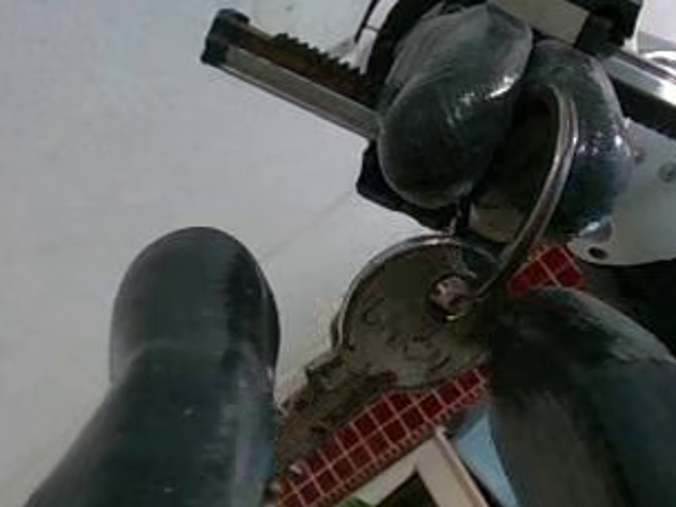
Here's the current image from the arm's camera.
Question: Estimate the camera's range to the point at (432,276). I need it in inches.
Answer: 4.0 inches

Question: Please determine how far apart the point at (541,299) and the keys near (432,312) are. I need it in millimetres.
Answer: 13 millimetres

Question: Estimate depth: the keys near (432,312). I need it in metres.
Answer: 0.103 metres

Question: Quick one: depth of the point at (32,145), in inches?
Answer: 19.8 inches

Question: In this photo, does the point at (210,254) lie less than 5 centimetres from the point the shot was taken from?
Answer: no

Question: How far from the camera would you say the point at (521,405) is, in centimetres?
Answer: 8.8 centimetres

